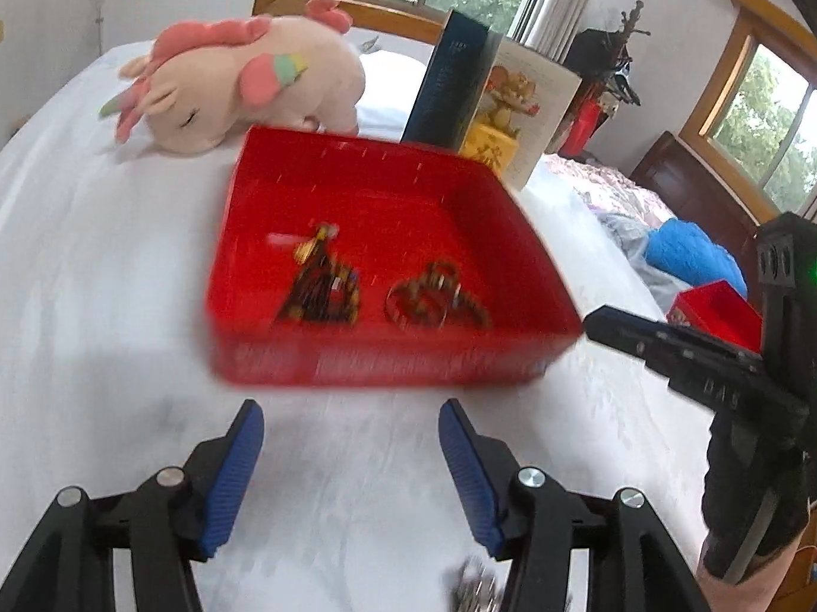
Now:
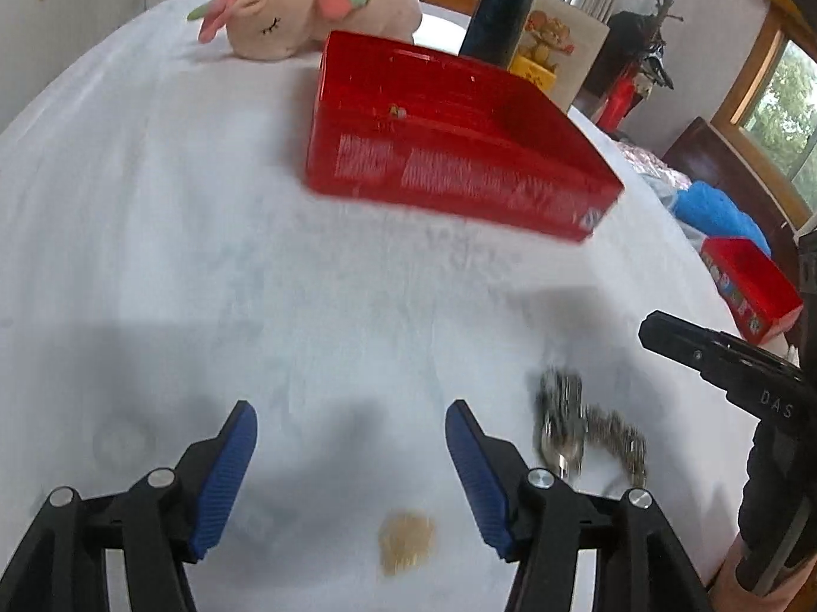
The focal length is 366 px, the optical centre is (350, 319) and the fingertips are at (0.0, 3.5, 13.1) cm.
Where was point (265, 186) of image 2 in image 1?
[171, 369]
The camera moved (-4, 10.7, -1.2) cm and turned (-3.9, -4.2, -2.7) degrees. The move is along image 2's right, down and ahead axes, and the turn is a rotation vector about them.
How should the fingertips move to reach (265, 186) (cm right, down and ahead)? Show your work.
Same point in image 1: (171, 369)
Lens distortion: too large to triangulate
Depth ≈ 23.2 cm
Right of the camera ≈ -5.8 cm
Down from the camera ≈ -9.0 cm
From the fingertips = (right, down, depth) - fingertips = (-5.8, -9.0, 23.2) - (0.0, 3.5, 13.1) = (-5.8, -12.5, 10.1) cm
Would the fingertips close on that exact spot? no
